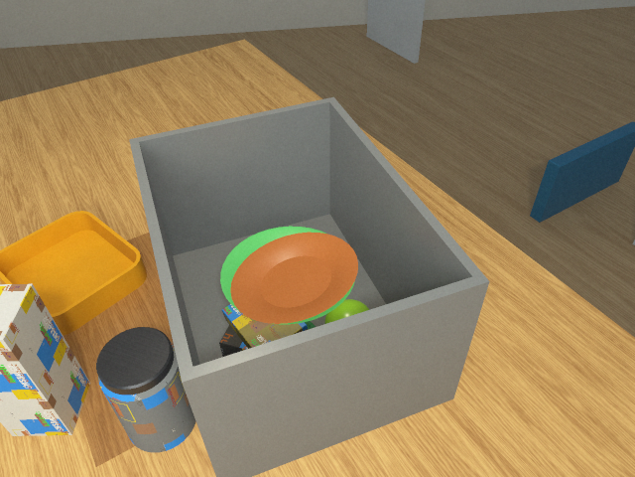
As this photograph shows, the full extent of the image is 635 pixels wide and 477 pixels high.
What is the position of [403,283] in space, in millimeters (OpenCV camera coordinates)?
(113, 59, 685)

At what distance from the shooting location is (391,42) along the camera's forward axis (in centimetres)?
348.5

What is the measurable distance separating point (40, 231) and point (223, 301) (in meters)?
0.333

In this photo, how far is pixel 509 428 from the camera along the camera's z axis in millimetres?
628

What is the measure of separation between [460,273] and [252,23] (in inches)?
144.19

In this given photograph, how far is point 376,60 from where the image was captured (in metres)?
3.423

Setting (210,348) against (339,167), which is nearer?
(210,348)

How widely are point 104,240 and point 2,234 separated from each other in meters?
0.188

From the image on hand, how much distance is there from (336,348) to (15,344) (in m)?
0.321

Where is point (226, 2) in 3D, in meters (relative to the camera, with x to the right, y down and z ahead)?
(-0.637, -1.653, 3.655)

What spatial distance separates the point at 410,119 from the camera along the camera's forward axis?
2.868m

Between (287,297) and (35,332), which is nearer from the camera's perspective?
(35,332)

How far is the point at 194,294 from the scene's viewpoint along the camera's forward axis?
2.587 feet

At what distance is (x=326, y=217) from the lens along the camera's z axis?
91.3 centimetres

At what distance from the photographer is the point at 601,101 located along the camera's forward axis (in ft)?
9.738

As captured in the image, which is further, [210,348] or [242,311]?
[210,348]

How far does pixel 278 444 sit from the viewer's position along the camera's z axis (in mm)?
565
